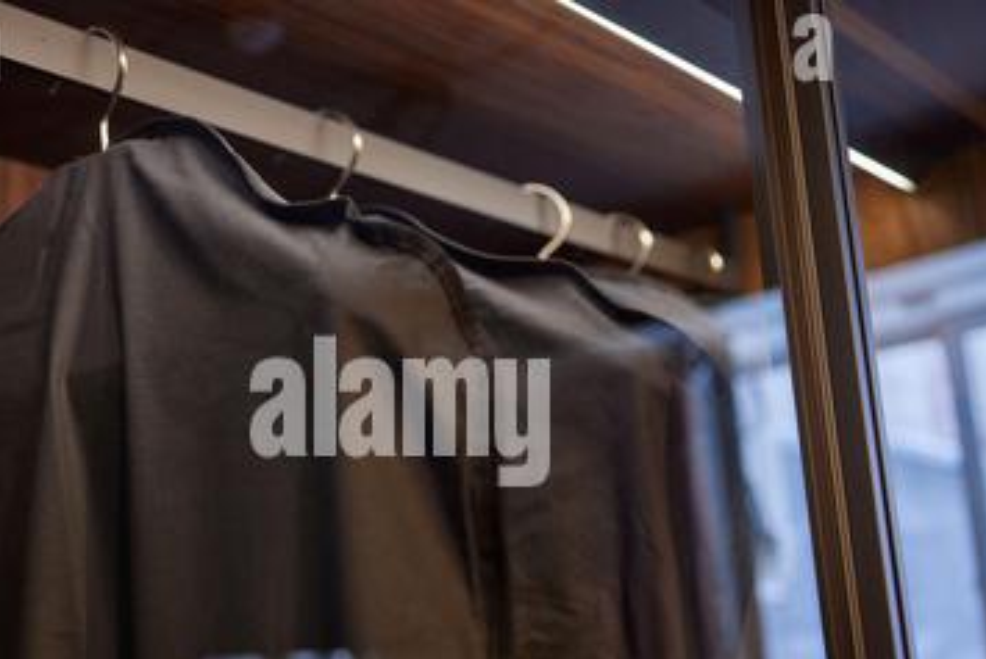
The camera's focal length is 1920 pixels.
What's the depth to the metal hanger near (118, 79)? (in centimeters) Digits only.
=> 114.8
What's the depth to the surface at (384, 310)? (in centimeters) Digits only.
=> 111.1
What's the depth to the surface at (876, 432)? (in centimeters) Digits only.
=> 106.4
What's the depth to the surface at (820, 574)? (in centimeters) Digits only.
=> 106.1
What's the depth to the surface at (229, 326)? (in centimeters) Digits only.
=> 109.2
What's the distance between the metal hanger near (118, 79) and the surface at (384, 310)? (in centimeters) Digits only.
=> 21.6
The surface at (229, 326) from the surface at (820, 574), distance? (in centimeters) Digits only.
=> 35.9
